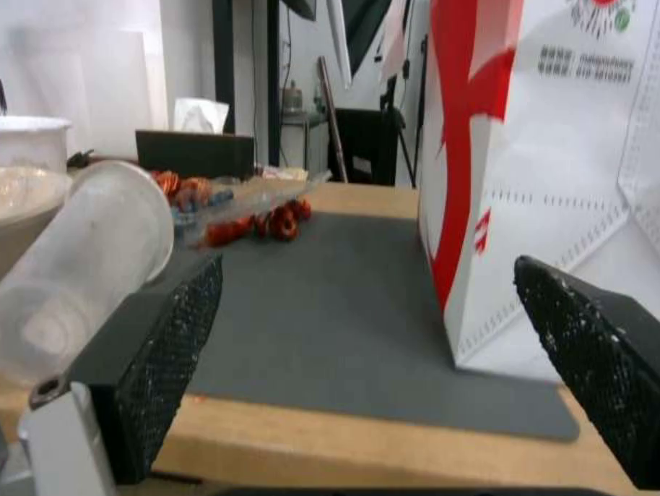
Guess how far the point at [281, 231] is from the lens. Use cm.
That's 47.6 cm.
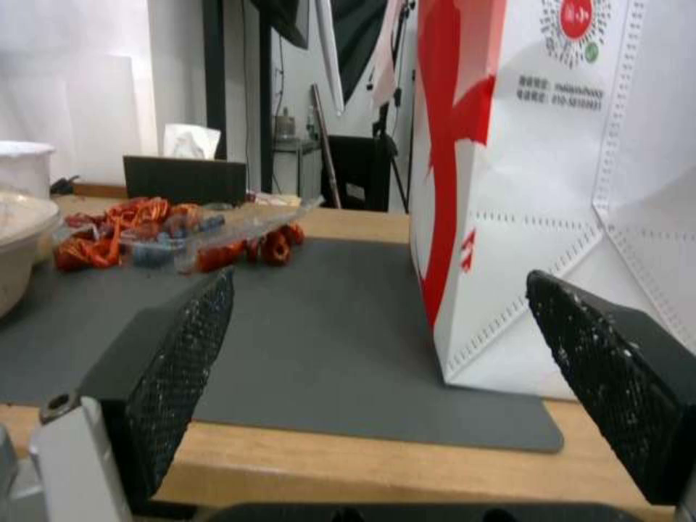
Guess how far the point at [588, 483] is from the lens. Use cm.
That's 20.0 cm.
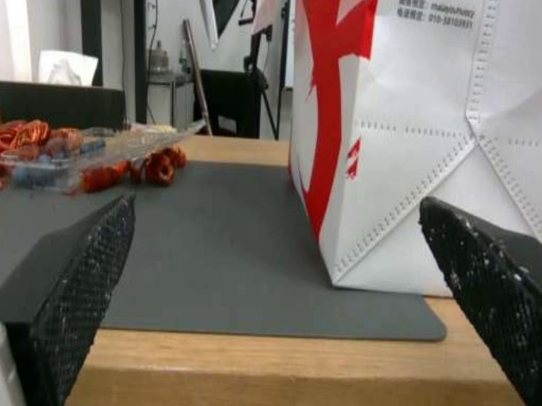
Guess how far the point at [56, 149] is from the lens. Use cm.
That's 47.5 cm.
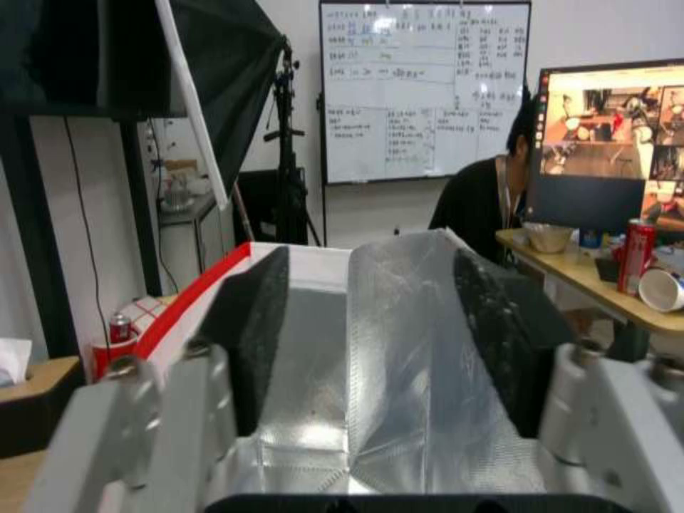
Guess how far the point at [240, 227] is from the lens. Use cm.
That's 258.7 cm.
